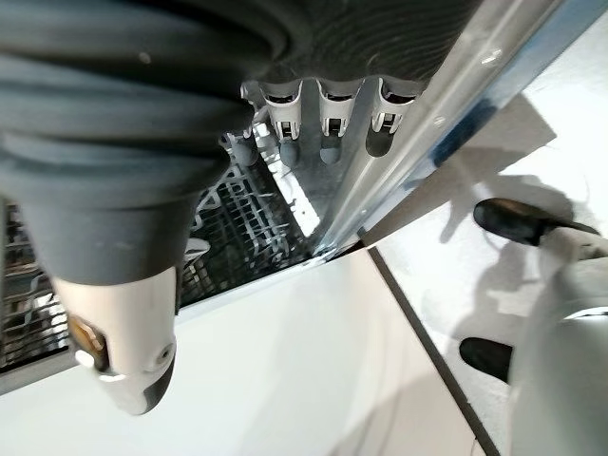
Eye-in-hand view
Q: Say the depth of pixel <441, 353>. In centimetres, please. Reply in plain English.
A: Pixel <441, 353> sits 68.6cm from the camera.
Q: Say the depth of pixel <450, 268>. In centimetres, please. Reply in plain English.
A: Pixel <450, 268> sits 65.9cm from the camera.
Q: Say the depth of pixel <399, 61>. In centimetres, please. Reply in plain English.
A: Pixel <399, 61> sits 8.1cm from the camera.
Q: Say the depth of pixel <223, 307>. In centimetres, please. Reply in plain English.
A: Pixel <223, 307> sits 41.0cm from the camera.
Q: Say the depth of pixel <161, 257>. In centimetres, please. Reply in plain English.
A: Pixel <161, 257> sits 6.3cm from the camera.
